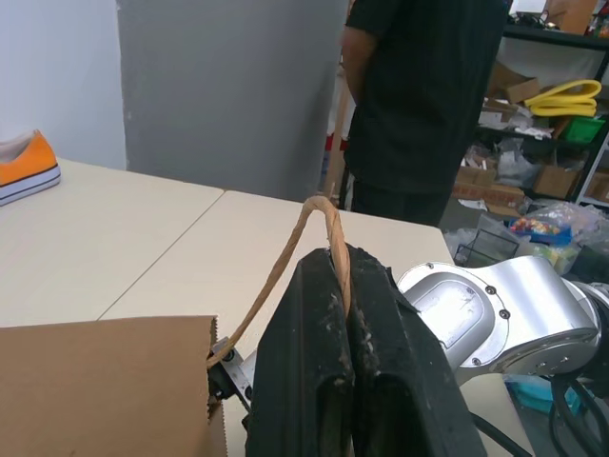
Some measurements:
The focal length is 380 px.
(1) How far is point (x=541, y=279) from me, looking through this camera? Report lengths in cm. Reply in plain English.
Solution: Point (x=541, y=279) has a depth from the camera of 20.7 centimeters.
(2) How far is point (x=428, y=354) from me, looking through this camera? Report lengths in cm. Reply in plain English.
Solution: Point (x=428, y=354) has a depth from the camera of 6.2 centimeters.
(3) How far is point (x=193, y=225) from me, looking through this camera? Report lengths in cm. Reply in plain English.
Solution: Point (x=193, y=225) has a depth from the camera of 55.2 centimeters.
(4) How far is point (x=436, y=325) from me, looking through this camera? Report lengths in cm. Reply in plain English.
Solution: Point (x=436, y=325) has a depth from the camera of 18.3 centimeters.
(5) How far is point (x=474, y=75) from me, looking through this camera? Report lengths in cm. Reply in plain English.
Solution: Point (x=474, y=75) has a depth from the camera of 87.3 centimeters.
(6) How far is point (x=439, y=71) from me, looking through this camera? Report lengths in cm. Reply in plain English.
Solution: Point (x=439, y=71) has a depth from the camera of 83.5 centimeters.
